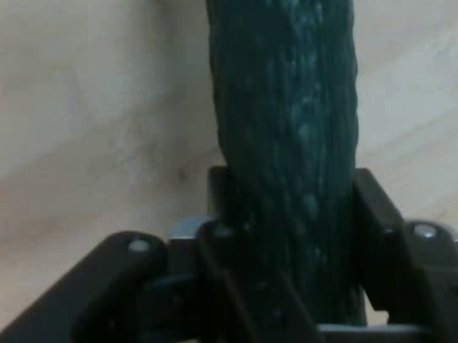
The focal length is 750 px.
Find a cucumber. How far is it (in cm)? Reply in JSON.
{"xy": [277, 25], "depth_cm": 15.4}
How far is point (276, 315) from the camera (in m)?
0.104
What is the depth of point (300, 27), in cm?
15.4
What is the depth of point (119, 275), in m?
0.123
